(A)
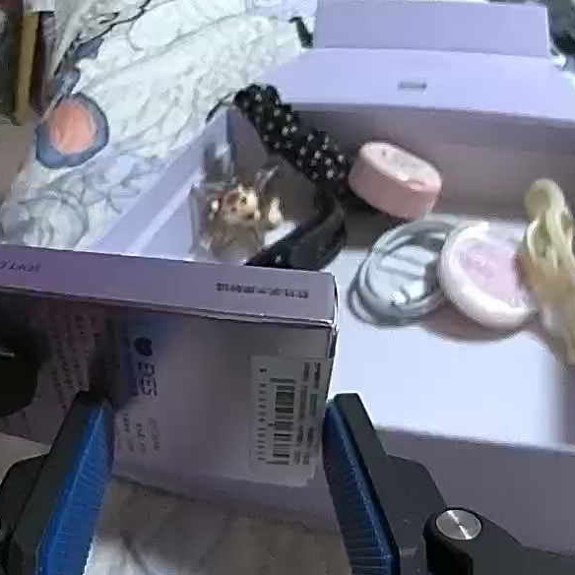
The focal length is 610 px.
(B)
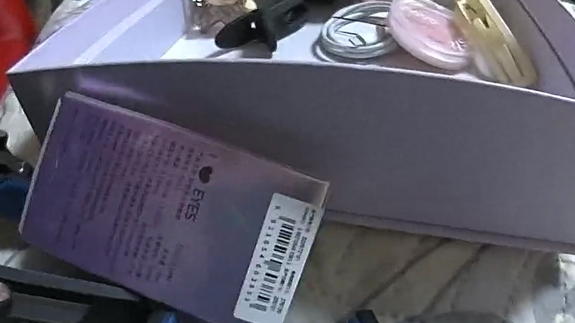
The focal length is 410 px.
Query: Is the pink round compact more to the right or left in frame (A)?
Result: right
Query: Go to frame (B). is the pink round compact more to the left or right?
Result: right
